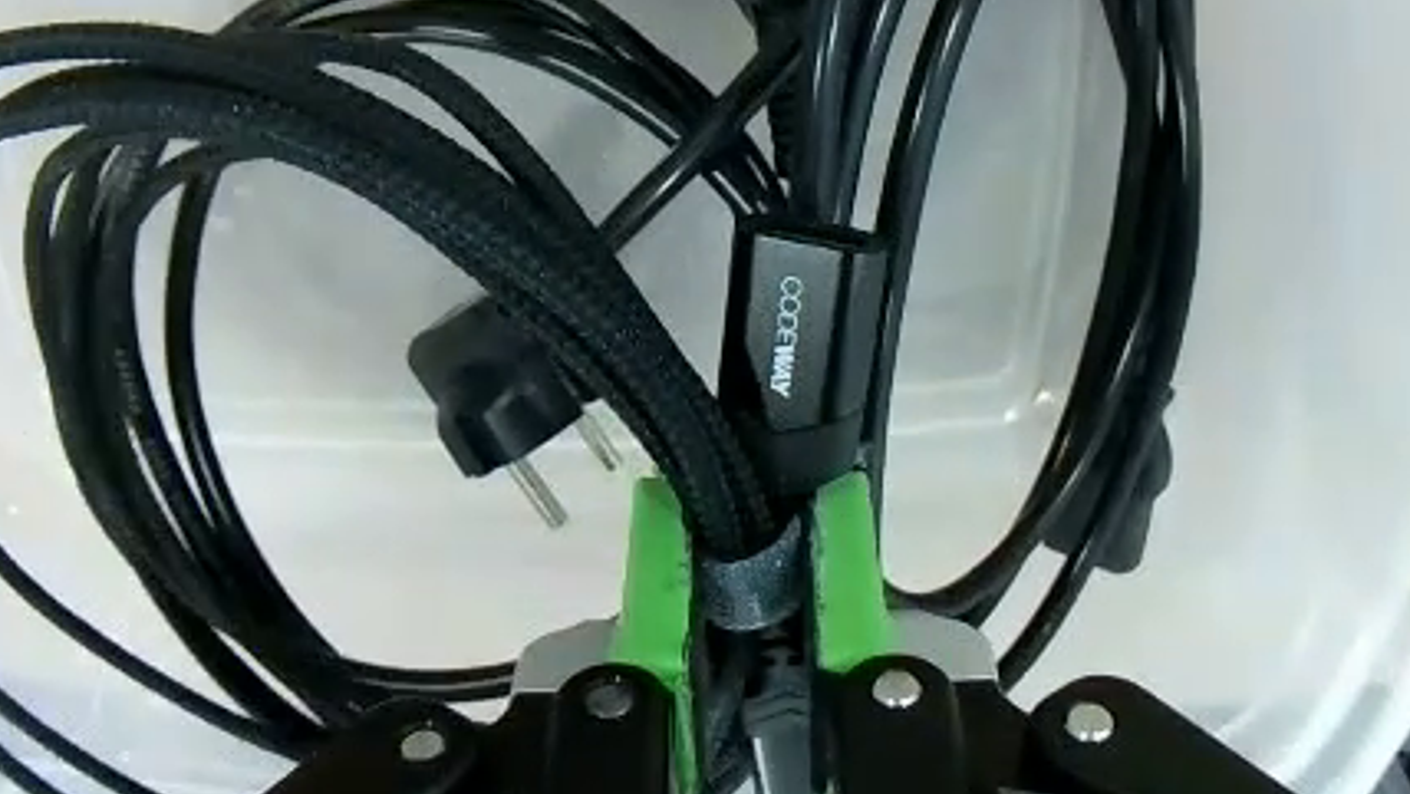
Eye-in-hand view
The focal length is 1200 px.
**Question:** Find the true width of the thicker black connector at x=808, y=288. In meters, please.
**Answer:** 0.018 m

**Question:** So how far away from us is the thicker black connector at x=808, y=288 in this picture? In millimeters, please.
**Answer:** 138 mm

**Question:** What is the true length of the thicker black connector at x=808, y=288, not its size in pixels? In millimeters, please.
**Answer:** 32 mm

